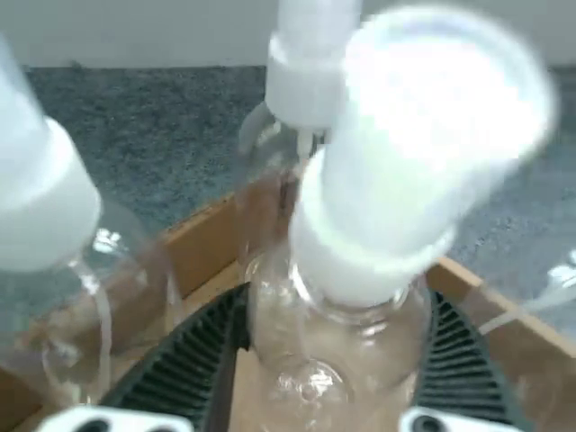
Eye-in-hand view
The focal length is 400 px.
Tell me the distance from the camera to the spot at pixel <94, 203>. 0.073 meters
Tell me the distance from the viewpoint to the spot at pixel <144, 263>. 0.087 meters
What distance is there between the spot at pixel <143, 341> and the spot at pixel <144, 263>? 0.020 meters
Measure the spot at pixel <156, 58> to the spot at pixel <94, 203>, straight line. 0.256 meters
